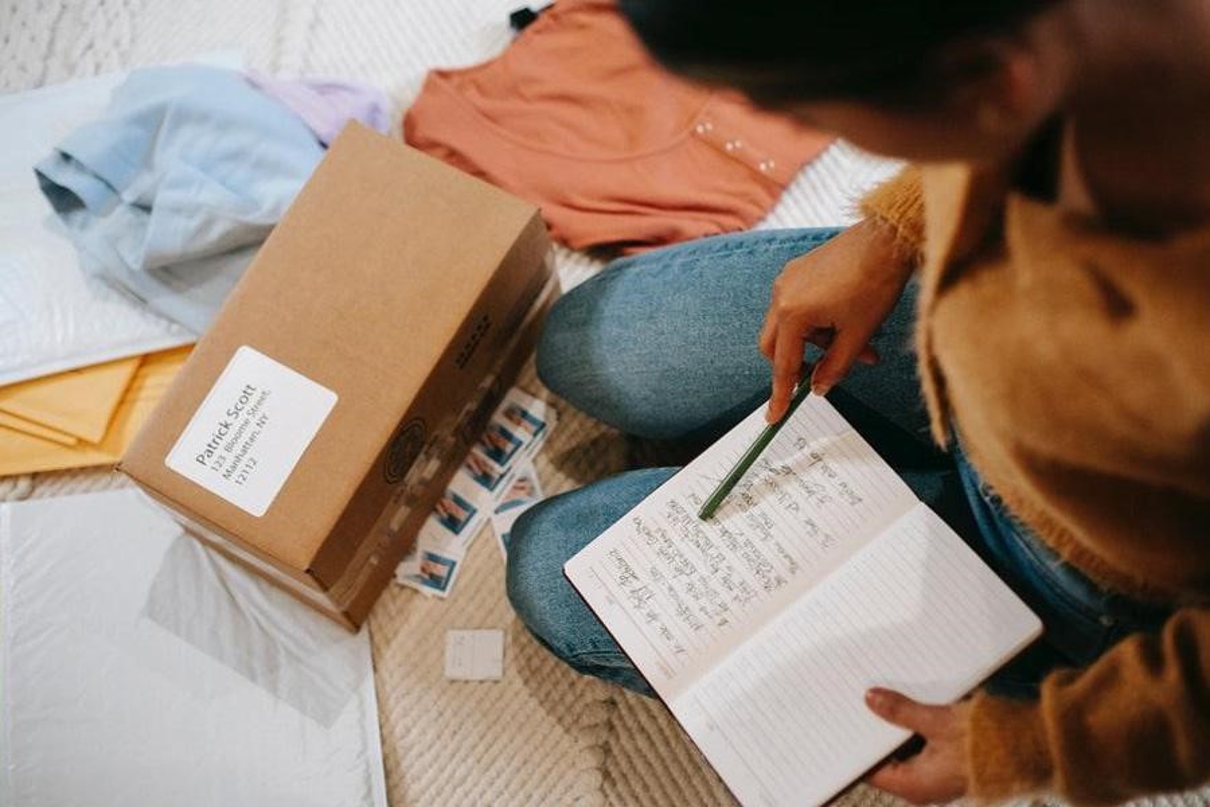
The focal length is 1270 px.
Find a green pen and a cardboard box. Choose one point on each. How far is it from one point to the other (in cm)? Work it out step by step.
Green pen: pixel (753, 452), depth ~ 79.9 cm
Cardboard box: pixel (350, 373), depth ~ 87.5 cm
Offset in the image plane ~ 27.4 cm
Depth offset = 87.5 - 79.9 = 7.6 cm
Total distance = sqrt(offset in the image plane**2 + depth offset**2) = sqrt(27.4**2 + 7.6**2) = 28.4 cm
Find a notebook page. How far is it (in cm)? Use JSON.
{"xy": [740, 546], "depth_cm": 80.2}
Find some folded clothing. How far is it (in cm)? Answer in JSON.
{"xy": [178, 186], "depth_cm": 103.9}
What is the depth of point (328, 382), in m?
0.87
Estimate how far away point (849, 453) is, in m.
0.80
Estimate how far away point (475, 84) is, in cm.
114.5
